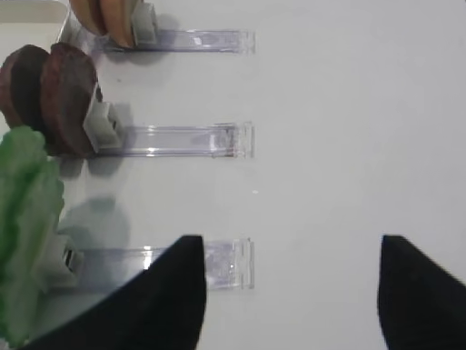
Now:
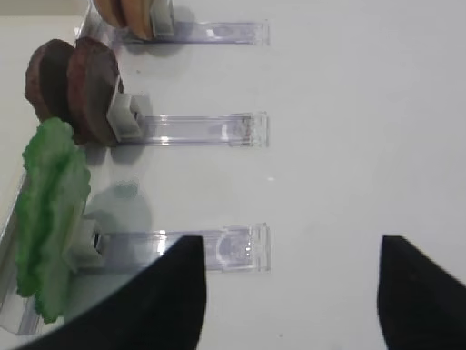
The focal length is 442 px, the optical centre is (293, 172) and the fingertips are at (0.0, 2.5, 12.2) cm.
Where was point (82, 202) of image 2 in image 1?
[53, 216]
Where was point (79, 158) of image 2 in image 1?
[51, 169]
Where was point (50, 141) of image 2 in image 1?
[18, 150]
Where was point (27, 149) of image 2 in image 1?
out of view
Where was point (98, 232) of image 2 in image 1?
[71, 248]
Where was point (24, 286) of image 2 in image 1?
out of view
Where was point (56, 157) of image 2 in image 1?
[25, 168]
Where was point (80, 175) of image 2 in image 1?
[52, 187]
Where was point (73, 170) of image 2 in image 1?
[43, 182]
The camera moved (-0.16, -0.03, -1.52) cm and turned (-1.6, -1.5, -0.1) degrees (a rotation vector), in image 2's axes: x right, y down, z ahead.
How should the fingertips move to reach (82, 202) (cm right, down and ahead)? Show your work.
Same point in image 1: (53, 216)
Lens distortion: small, but there's too little parallax to triangulate reliably
Depth by eye: about 32.2 cm
Right of the camera: about -15.2 cm
Down from the camera: about 2.1 cm
From the fingertips = (right, down, depth) - fingertips = (-15.2, 2.1, 32.2) - (0.0, 2.5, 12.2) = (-15.2, -0.4, 20.0) cm
Would closing now pinch that exact spot? no
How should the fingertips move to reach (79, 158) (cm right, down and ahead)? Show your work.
Same point in image 1: (51, 169)
Lens distortion: small
Corrected for the turn = (51, 169) rotated by (1.6, 1.5, 0.1) degrees = (66, 156)
Disparity in x = 66 - 79 = -13 px
Pixels from centre = 66 - 293 = -227 px
Depth = (focal length * move right - pixels from centre * move ahead) / disparity = (442 * (-0.16) - (-227) * (-1.52)) / (-13) = (-70.72 - 345.04) / (-13) = -415.76 / (-13) = 32.0 cm
Right of the camera: about -15.3 cm
Down from the camera: about -1.0 cm
From the fingertips = (right, down, depth) - fingertips = (-15.3, -1.0, 32.0) - (0.0, 2.5, 12.2) = (-15.3, -3.5, 19.8) cm
Would closing now pinch that exact spot? no
